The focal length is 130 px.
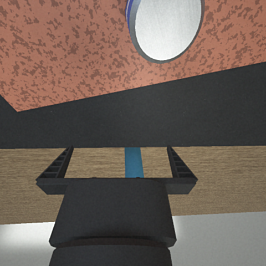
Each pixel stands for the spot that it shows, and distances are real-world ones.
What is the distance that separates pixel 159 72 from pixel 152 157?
1.588m

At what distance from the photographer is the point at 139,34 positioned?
96 millimetres

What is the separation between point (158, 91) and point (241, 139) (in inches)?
12.74

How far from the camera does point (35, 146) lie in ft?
1.220

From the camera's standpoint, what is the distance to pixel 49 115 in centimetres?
30.2

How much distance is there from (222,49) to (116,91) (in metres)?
0.198

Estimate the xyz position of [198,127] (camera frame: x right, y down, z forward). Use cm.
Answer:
(17.3, -1.5, 35.8)

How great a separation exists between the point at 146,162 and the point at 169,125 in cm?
155.6

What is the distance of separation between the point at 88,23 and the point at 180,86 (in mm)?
192

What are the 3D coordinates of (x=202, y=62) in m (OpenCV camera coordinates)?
(0.125, -0.126, 0.242)

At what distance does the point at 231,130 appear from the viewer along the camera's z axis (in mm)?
378

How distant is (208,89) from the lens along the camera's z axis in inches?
11.06

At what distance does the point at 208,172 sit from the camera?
2158 mm

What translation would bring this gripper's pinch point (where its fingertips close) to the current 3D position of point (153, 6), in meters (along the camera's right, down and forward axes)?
(0.028, -0.097, -0.066)

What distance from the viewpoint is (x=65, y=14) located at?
184 millimetres

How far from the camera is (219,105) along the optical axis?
0.312m

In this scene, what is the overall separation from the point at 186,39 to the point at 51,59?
21.9 cm

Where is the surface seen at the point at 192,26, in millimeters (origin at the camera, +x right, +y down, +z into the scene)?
(42, -75, 95)

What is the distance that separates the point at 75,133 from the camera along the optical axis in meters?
0.346
